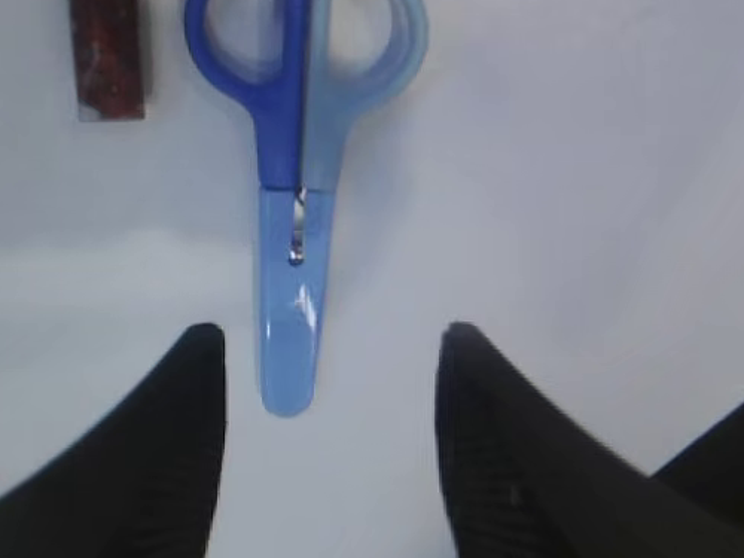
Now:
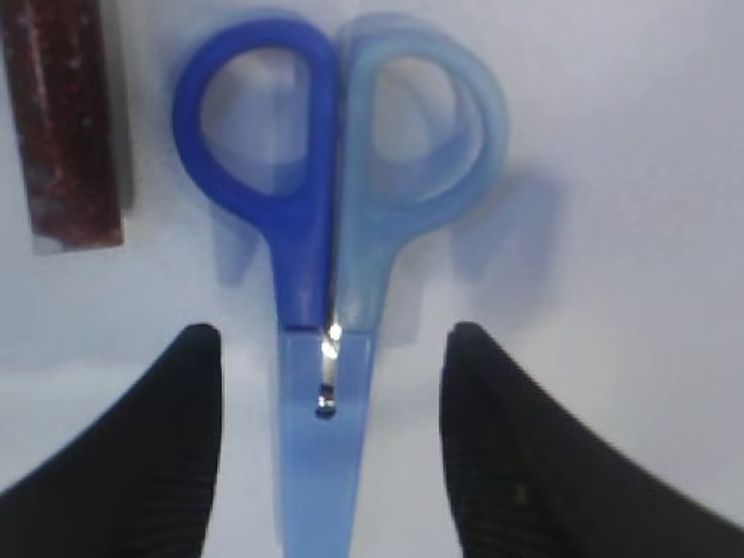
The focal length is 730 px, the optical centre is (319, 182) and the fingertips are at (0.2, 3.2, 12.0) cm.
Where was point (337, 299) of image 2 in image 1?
[304, 166]
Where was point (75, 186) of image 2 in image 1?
[113, 66]
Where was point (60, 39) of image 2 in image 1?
out of view
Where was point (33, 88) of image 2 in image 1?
out of view
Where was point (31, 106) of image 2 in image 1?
out of view
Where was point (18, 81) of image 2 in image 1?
out of view
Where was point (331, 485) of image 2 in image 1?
[300, 322]
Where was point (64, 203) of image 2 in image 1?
[104, 79]
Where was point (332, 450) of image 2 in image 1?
[301, 289]
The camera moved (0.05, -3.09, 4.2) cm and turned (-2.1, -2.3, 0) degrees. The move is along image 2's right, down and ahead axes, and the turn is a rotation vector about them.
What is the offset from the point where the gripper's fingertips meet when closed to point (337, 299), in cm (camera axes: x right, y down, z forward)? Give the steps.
Same point in image 1: (304, 166)
Lens distortion: small
With the camera's turn undone = (304, 166) rotated by (2.1, 2.3, 0) degrees = (333, 139)
Parallax in y = 139 - 299 = -160 px
Pixels from centre = 139 - 182 = -43 px
Depth = (focal length * move down - pixels from centre * move ahead) / parallax = (730 * (-3.09) - (-43) * 4.2) / (-160) = (-2255.7 - (-180.6)) / (-160) = -2075.1 / (-160) = 13.0 cm
Right of the camera = (x - centre x) * depth / focal length = (337 - 319) * 13.0 / 730 = 0.3 cm
Down from the camera = (y - centre y) * depth / focal length = (299 - 182) * 13.0 / 730 = 2.1 cm
From the fingertips = (right, down, depth) - fingertips = (0.3, 2.1, 13.0) - (0.2, 3.2, 12.0) = (0.1, -1.1, 1.0) cm
Is that point where the fingertips would close? maybe
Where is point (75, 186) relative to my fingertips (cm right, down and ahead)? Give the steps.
Same point in image 1: (113, 66)
Lens distortion: small
With the camera's turn undone = (113, 66) rotated by (2.1, 2.3, 0) degrees = (143, 40)
Parallax in y = 40 - 186 = -146 px
Pixels from centre = 40 - 182 = -142 px
Depth = (focal length * move down - pixels from centre * move ahead) / parallax = (730 * (-3.09) - (-142) * 4.2) / (-146) = (-2255.7 - (-596.4)) / (-146) = -1659.3 / (-146) = 11.4 cm
Right of the camera = (x - centre x) * depth / focal length = (75 - 319) * 11.4 / 730 = -3.8 cm
Down from the camera = (y - centre y) * depth / focal length = (186 - 182) * 11.4 / 730 = 0.1 cm
From the fingertips = (right, down, depth) - fingertips = (-3.8, 0.1, 11.4) - (0.2, 3.2, 12.0) = (-4.0, -3.1, -0.6) cm
Is that point where the fingertips would close? no
